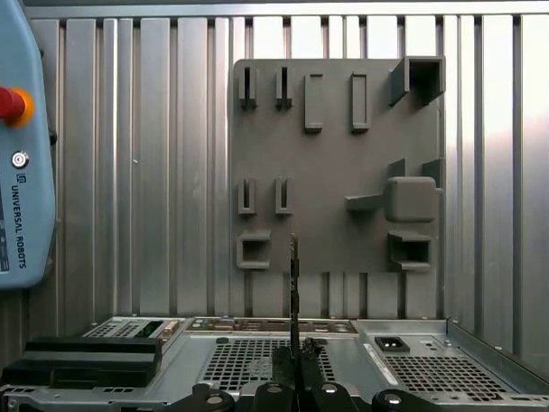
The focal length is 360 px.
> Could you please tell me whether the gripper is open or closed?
It looks closed
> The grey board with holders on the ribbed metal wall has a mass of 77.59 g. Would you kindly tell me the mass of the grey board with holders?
77.59 g
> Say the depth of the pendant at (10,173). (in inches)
Approximately 13.1 inches.
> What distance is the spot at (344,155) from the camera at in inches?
Roughly 14.3 inches from the viewpoint.
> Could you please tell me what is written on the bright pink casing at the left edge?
The casing is blue, not pink; it reads "Universal Robots"
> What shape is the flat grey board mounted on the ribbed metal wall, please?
Roughly square, with rounded corners
